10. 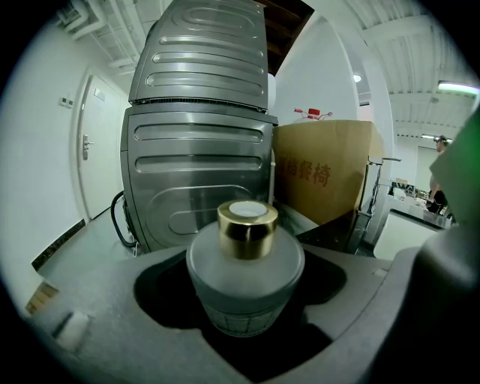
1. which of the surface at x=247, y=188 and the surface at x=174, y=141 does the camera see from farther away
The surface at x=247, y=188.
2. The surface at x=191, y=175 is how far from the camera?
Approx. 0.325 m.
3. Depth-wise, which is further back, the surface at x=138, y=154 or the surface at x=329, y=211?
The surface at x=329, y=211.
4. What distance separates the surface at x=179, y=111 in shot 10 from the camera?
Approx. 0.263 m.
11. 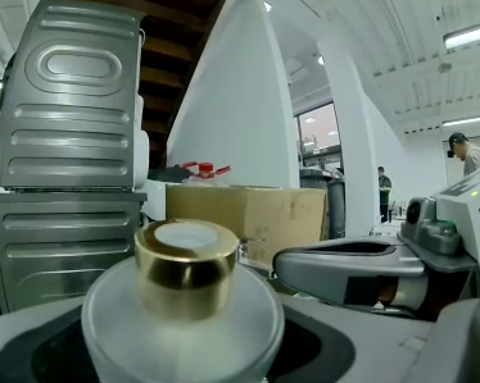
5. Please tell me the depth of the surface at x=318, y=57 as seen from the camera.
Approx. 5.110 m.
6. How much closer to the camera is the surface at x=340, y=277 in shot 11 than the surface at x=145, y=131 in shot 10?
0.127 m.
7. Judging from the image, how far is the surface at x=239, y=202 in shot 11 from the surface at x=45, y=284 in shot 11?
Approx. 0.659 m.
